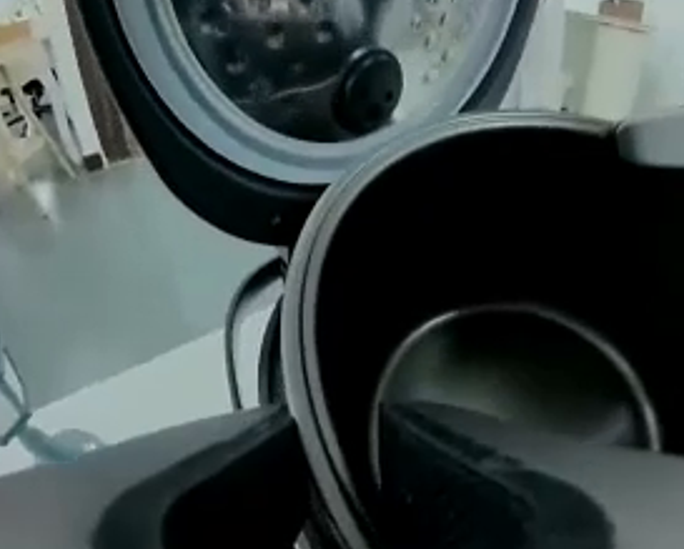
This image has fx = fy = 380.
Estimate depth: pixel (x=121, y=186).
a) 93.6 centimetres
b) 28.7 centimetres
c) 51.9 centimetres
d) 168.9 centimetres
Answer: d
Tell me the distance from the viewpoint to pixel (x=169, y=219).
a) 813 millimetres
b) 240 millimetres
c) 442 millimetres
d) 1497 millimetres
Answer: d
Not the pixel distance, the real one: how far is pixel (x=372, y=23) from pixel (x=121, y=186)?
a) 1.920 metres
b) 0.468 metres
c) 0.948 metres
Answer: a
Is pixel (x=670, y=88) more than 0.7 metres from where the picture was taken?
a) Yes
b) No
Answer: a
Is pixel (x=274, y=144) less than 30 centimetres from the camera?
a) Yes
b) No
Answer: a
